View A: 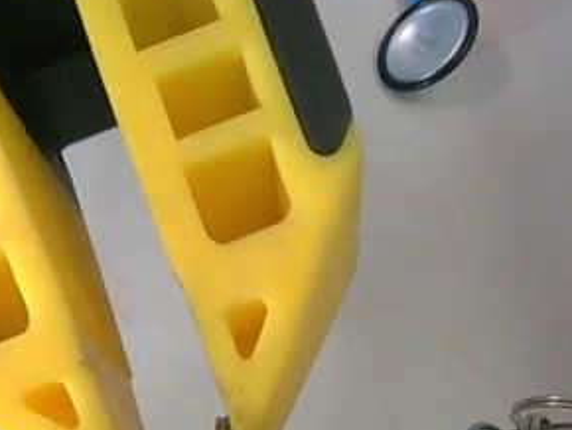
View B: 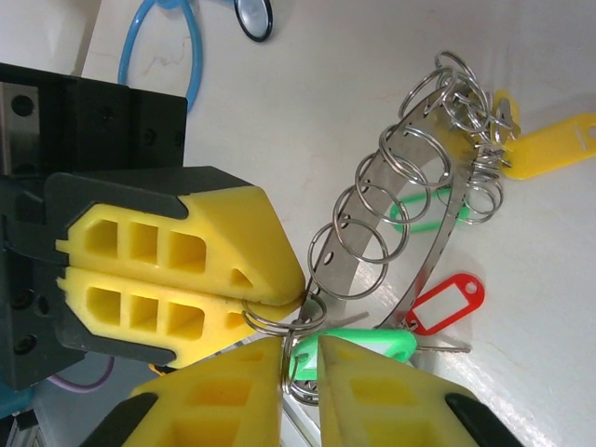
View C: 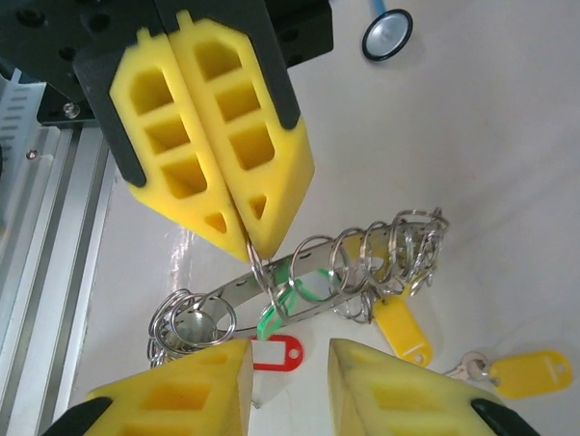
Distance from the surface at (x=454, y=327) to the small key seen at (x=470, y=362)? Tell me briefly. approx 0.02 metres
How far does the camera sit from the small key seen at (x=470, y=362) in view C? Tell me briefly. The depth is 0.23 metres.
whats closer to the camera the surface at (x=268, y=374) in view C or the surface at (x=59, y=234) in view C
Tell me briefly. The surface at (x=268, y=374) in view C is in front.
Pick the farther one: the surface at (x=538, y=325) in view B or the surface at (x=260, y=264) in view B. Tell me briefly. It would be the surface at (x=538, y=325) in view B.
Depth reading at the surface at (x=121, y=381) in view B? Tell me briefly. It's 0.45 metres away.
